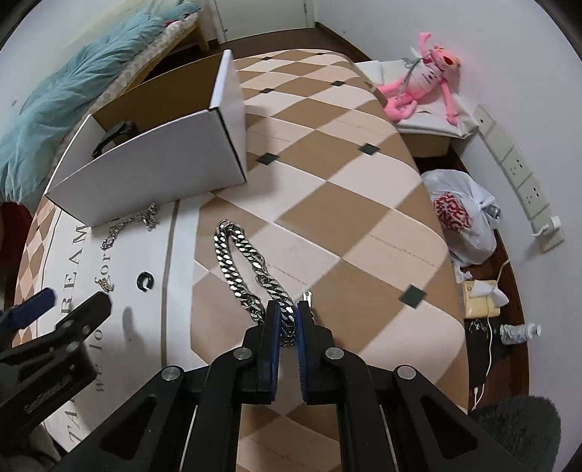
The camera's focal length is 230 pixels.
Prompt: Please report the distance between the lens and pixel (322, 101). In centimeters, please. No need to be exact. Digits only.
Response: 21

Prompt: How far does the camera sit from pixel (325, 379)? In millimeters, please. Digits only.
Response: 64

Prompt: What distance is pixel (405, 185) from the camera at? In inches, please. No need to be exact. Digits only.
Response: 6

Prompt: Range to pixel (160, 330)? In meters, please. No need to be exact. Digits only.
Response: 0.13

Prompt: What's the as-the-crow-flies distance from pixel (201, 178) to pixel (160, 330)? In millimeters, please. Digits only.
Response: 111

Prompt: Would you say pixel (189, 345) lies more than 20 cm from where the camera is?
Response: no

